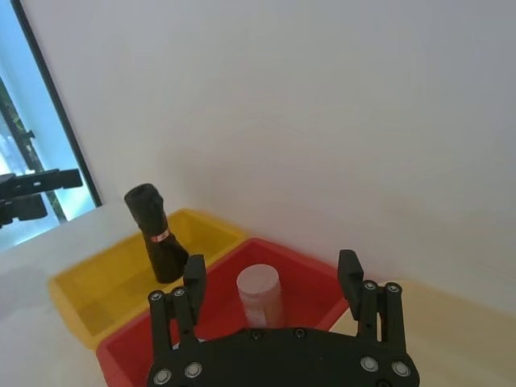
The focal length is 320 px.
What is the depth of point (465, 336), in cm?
31.0
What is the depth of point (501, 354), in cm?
29.1
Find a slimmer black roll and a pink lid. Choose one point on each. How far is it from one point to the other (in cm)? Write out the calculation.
Slimmer black roll: at (143, 201), depth: about 42.9 cm
Pink lid: at (256, 280), depth: about 36.1 cm
Gap in the image plane: about 17.7 cm
Depth gap = 42.9 - 36.1 = 6.8 cm
Total distance = sqrt(gap in the image plane^2 + depth gap^2) = sqrt(17.7^2 + 6.8^2) = 19.0 cm
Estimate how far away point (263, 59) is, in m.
0.347
